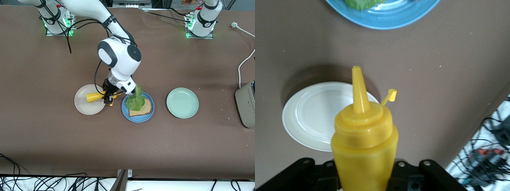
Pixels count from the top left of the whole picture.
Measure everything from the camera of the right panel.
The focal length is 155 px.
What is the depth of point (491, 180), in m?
0.60
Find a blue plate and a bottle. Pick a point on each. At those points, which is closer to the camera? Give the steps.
Blue plate: pixel (386, 18), depth ≈ 23.1 cm
Bottle: pixel (363, 135), depth ≈ 8.8 cm
Comparison: 8.8 < 23.1
Closer to the camera: bottle
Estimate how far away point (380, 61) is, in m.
0.29
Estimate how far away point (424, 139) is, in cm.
46.0
